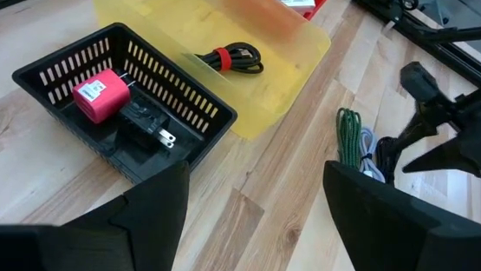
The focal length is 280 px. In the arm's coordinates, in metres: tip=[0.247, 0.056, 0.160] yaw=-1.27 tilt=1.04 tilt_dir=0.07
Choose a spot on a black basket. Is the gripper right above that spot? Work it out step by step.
Black basket: pixel (113, 49)
Where the gripper would land: (172, 260)
Gap right in the picture ≈ -0.094 m
Gap up in the picture ≈ 0.185 m
Picture right, in the arm's axes = (cos(yaw), sin(yaw)) = (cos(-1.27), sin(-1.27)) = (0.296, -0.955)
Picture up, in the arm's axes = (-sin(yaw), cos(yaw)) = (0.955, 0.296)
Move = gap right × picture right + gap up × picture up = -0.094 × (0.296, -0.955) + 0.185 × (0.955, 0.296) = (0.149, 0.145) m
Goal = tip + move = (0.247, 0.056) + (0.149, 0.145) = (0.396, 0.201) m
Distance to move = √(0.149² + 0.145²) = 0.208 m
Lined up (within 0.02 m)? 0.208 ≥ 0.02, so no
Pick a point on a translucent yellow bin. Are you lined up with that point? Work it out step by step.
Translucent yellow bin: pixel (195, 8)
Where the gripper would land: (172, 260)
Gap right in the picture ≈ -0.015 m (measured in the arm's xy plane; from this camera angle, the point appears right of the landing spot)
Gap up in the picture ≈ 0.341 m
Picture right, in the arm's axes = (cos(yaw), sin(yaw)) = (cos(-1.27), sin(-1.27)) = (0.296, -0.955)
Picture up, in the arm's axes = (-sin(yaw), cos(yaw)) = (0.955, 0.296)
Move = gap right × picture right + gap up × picture up = -0.015 × (0.296, -0.955) + 0.341 × (0.955, 0.296) = (0.321, 0.115) m
Goal = tip + move = (0.247, 0.056) + (0.321, 0.115) = (0.568, 0.171) m
Distance to move = √(0.321² + 0.115²) = 0.341 m
Lined up (within 0.02 m)? 0.341 ≥ 0.02, so no
